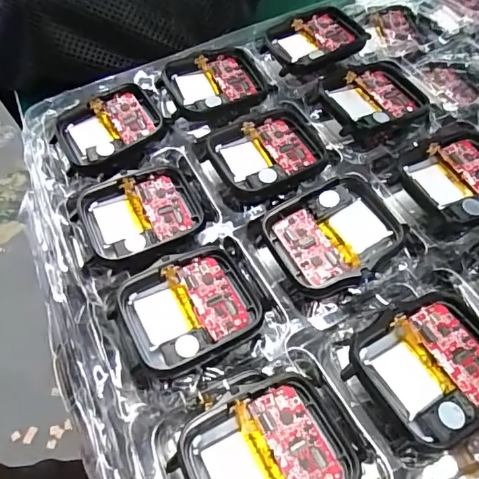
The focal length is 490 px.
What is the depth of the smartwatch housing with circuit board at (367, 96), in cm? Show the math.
Opposite edges: (322, 100), (428, 100)
True span ≈ 4.8 cm
Span in the image = 428 - 322 = 106 px
Depth = focal length · true span / span in the image = 490 · 4.8 / 106 = 22.2 cm
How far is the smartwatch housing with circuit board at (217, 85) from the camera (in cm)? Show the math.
Opposite edges: (165, 87), (270, 87)
True span ≈ 4.9 cm
Span in the image = 270 - 165 = 105 px
Depth = focal length · true span / span in the image = 490 · 4.9 / 105 = 22.9 cm
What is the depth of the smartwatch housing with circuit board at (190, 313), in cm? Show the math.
Opposite edges: (127, 348), (254, 290)
True span ≈ 4.8 cm
Span in the image = √((254 - 127)² + (348 - 290)²) = 140 px
Depth = focal length · true span / span in the image = 490 · 4.8 / 140 = 16.8 cm
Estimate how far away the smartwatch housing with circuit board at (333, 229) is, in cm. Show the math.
Opposite edges: (281, 268), (383, 202)
True span ≈ 4.3 cm
Span in the image = √((383 - 281)² + (268 - 202)²) = 121 px
Depth = focal length · true span / span in the image = 490 · 4.3 / 121 = 17.4 cm
